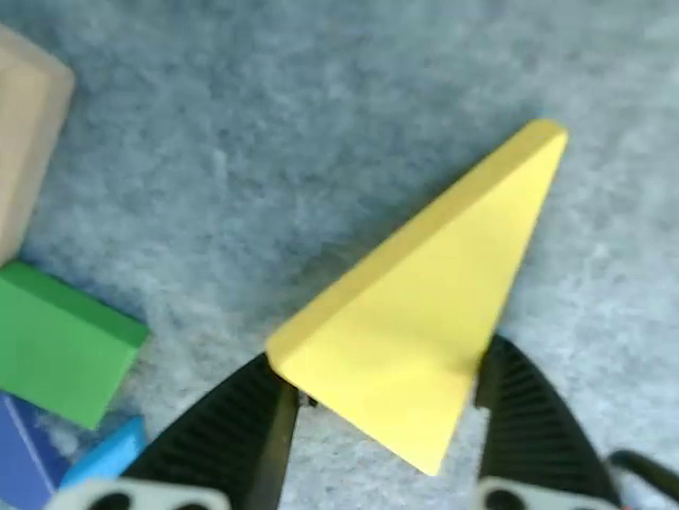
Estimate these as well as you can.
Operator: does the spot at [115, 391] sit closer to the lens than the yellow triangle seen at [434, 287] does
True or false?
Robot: False
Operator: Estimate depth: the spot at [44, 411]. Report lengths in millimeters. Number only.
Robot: 136
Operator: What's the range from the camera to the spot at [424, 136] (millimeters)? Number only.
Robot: 95
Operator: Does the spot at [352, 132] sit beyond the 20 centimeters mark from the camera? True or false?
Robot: False
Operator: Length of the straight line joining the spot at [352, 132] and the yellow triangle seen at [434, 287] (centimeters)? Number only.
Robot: 3.5
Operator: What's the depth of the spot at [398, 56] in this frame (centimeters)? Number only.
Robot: 8.8
